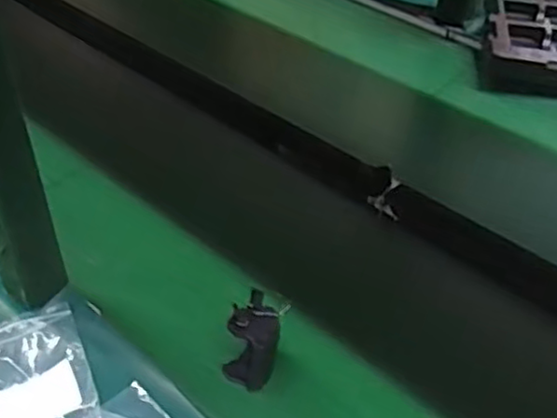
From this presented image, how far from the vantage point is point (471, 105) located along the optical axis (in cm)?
88.2

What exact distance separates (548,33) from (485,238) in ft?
1.207

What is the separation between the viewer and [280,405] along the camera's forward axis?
545 mm

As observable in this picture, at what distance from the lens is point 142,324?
593 millimetres

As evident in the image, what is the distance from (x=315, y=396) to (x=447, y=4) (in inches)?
24.64

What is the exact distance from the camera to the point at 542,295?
2.222ft

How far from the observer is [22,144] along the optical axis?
0.493 metres

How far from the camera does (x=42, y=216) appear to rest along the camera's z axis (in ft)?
1.776

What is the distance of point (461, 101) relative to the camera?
0.890m

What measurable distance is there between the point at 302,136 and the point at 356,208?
0.102m

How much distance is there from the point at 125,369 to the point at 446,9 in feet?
2.232

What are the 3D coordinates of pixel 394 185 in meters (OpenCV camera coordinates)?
(0.118, -0.023, 0.750)

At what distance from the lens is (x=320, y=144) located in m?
0.775

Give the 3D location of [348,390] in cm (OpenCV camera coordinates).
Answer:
(5.6, 14.8, 56.0)

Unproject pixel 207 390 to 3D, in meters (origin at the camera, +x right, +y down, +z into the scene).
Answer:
(-0.058, 0.148, 0.547)

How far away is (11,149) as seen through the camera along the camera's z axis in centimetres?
48.3
